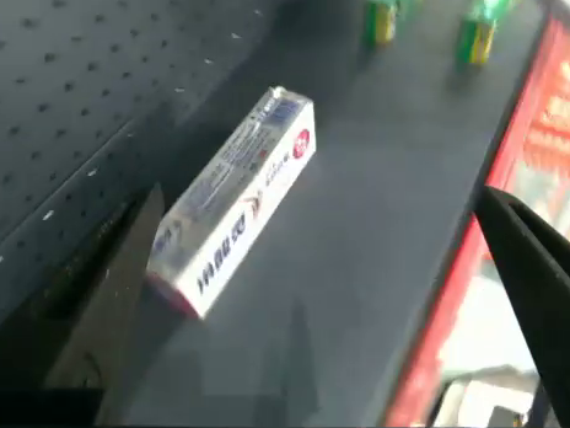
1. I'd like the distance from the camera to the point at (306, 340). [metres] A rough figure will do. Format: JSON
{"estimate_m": 0.28}
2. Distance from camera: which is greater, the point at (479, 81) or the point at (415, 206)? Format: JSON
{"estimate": "point at (479, 81)"}
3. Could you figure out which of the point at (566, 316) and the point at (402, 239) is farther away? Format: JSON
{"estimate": "point at (402, 239)"}
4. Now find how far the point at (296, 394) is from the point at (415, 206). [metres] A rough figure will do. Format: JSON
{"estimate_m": 0.18}
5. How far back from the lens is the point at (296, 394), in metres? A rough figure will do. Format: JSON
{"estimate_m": 0.26}
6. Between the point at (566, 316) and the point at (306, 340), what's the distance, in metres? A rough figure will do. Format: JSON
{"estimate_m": 0.21}
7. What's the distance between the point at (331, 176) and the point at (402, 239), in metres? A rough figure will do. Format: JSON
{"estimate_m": 0.09}
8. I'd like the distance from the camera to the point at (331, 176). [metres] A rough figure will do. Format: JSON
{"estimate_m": 0.36}
